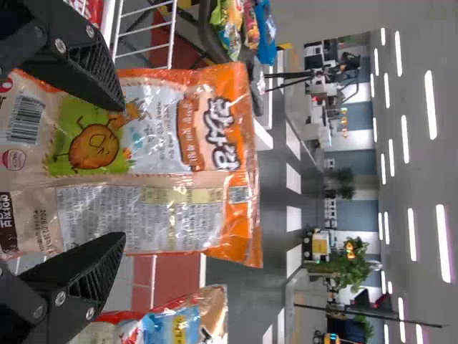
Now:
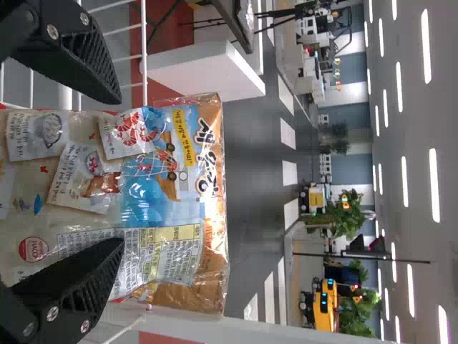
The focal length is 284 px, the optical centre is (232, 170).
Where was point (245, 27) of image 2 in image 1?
[256, 95]
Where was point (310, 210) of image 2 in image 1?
[314, 257]
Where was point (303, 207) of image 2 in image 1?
[306, 253]
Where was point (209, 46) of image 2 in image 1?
hidden
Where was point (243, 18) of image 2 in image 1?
[255, 88]
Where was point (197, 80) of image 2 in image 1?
hidden
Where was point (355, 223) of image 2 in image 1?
[360, 274]
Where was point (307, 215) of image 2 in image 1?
[310, 262]
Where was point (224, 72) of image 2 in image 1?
hidden
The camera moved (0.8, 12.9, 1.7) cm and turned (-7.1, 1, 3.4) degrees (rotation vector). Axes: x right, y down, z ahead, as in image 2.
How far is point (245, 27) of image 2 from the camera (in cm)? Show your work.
Match in image 1: (256, 95)
Lens distortion: small
With the camera's turn undone = (256, 95) rotated by (7.1, -1, -3.4) degrees = (246, 55)
Disparity in y = 55 − 27 = 28 px
Pixels from centre = 55 − 170 = -115 px
Depth = (focal length × move down − pixels from centre × move ahead) / disparity = (284 × 12.9 − (-115) × 1.7) / 28 = (3663.6 − (-195.5)) / 28 = 3859.1 / 28 = 137.8 cm
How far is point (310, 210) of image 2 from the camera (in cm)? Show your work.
Match in image 1: (314, 257)
Lens distortion: small
With the camera's turn undone = (314, 257) rotated by (7.1, -1, -3.4) degrees = (310, 215)
Disparity in y = 215 − 210 = 5 px, too small to triangulate
Estimated depth ≈ 703.5 cm
